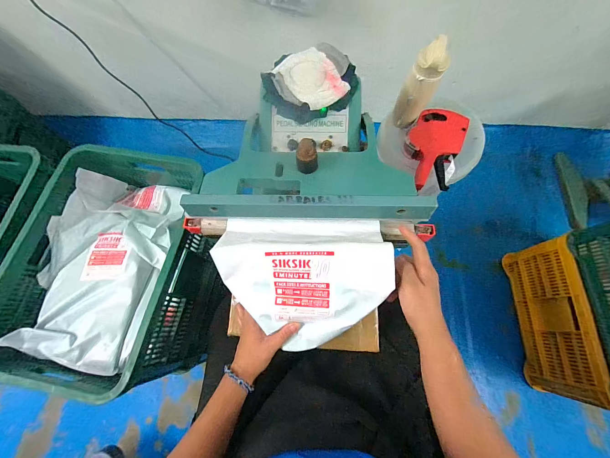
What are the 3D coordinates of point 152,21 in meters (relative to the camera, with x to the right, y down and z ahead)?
(-0.556, -0.757, 0.950)

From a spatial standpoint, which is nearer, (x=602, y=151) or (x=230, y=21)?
(x=230, y=21)

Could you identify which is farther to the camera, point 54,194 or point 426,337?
point 54,194

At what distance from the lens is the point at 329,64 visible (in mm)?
432

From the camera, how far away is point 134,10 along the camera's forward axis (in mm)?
896

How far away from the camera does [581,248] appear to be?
2.535 ft

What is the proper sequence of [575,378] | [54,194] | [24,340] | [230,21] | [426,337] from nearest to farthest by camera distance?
[426,337]
[24,340]
[54,194]
[575,378]
[230,21]

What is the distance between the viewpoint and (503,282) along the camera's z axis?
104.7cm

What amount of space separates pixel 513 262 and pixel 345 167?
101.7 cm

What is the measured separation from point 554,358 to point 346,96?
1054 mm

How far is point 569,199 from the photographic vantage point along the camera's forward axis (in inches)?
46.43

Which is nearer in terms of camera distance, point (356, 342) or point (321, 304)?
point (321, 304)

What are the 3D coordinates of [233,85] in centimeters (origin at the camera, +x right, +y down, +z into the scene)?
(-33.6, -67.2, 122.1)

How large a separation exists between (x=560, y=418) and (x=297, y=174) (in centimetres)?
126.5

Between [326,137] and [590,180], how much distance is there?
4.679ft

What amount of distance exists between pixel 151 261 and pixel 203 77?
3.038 feet

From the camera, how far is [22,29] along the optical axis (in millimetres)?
1002

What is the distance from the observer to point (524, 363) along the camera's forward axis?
37.25 inches

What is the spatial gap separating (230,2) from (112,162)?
79.0cm

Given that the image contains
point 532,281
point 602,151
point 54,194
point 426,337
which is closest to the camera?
point 426,337

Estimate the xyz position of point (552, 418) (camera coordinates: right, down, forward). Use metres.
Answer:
(0.854, 0.653, 0.900)

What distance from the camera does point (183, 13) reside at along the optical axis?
980 mm

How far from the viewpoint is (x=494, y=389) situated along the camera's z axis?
3.098 ft
